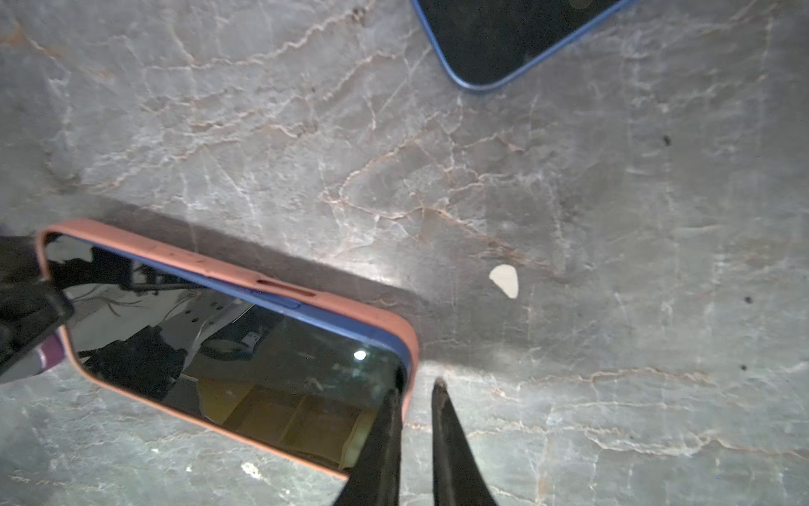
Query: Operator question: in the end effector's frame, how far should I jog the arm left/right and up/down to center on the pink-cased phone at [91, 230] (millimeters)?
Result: Move the gripper 119 mm left and 43 mm up.
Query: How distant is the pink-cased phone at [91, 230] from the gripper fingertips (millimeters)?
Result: Something like 132 mm.
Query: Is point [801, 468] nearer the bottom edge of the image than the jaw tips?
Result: Yes.
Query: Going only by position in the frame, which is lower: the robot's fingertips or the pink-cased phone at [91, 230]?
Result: In the frame, the robot's fingertips appear lower than the pink-cased phone at [91, 230].
